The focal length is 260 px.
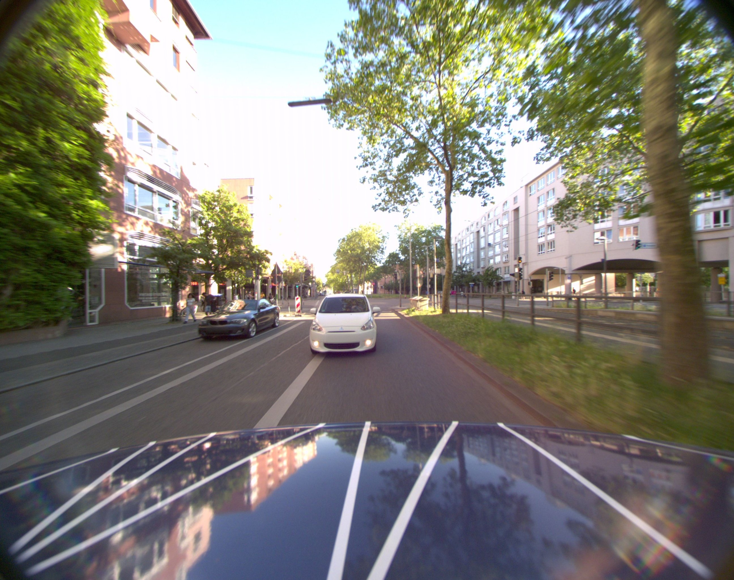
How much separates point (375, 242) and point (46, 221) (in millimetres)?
53029

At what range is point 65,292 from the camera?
9.30 metres

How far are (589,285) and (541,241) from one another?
43.5 ft

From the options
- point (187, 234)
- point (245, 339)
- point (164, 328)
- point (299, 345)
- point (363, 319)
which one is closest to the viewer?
point (363, 319)

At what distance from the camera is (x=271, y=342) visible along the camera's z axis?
8.79 meters

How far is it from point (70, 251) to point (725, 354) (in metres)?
19.6

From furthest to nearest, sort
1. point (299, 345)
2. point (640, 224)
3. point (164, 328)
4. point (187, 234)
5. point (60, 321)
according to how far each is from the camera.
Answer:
point (187, 234) > point (164, 328) > point (60, 321) > point (299, 345) > point (640, 224)

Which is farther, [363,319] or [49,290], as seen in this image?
[49,290]

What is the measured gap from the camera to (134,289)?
2169cm

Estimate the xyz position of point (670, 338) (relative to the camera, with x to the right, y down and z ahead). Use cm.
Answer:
(351, 53, 299)

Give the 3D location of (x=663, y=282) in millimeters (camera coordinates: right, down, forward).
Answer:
(3496, -121, 3050)

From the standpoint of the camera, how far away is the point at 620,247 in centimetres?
3222

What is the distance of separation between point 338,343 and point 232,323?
4.76 m

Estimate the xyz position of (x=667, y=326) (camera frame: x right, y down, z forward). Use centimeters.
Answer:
(353, 39, 305)

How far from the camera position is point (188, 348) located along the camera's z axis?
26.7 feet

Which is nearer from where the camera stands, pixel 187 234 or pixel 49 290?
pixel 49 290

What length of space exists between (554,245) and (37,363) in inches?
2001

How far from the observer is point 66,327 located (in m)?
10.3

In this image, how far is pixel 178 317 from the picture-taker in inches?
548

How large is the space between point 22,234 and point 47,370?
247 inches

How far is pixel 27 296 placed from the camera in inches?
326

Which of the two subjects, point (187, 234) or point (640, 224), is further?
point (187, 234)

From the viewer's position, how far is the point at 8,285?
7988mm
